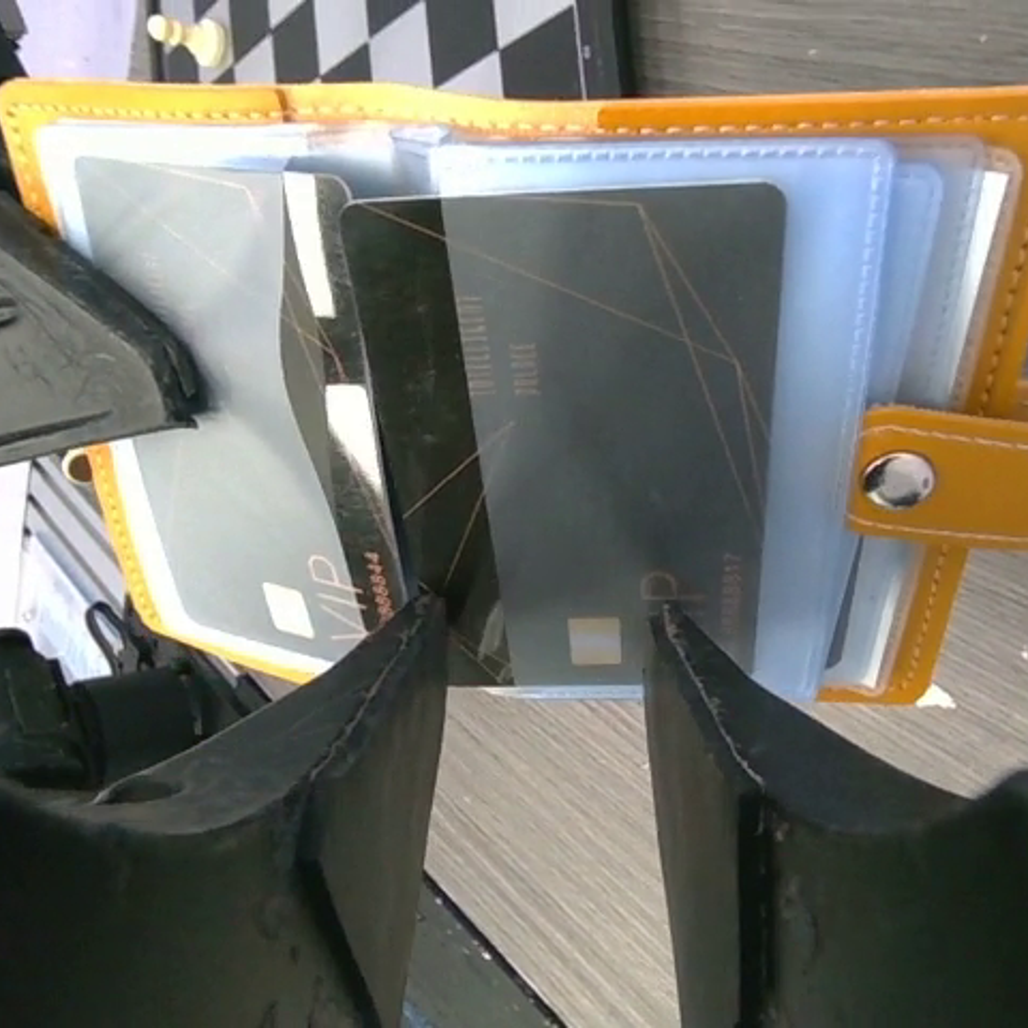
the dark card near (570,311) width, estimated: 2.1 in
